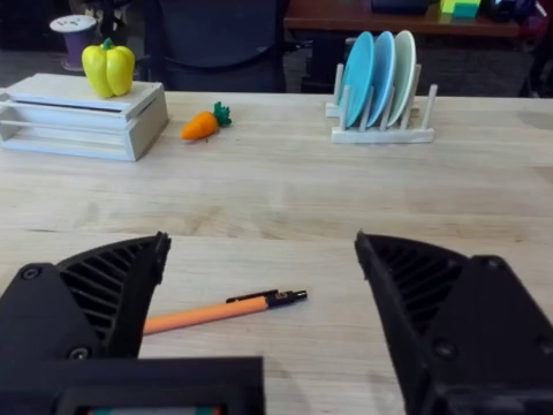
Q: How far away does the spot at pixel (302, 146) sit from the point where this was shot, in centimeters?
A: 52.5 centimeters.
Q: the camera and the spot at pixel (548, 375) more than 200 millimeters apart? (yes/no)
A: No.
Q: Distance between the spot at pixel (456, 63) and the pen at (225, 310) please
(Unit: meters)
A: 2.935 meters.
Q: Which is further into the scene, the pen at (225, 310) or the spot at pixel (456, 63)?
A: The spot at pixel (456, 63).
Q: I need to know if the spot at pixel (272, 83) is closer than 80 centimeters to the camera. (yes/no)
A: No.
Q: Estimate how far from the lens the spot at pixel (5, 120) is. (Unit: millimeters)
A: 503 millimeters.
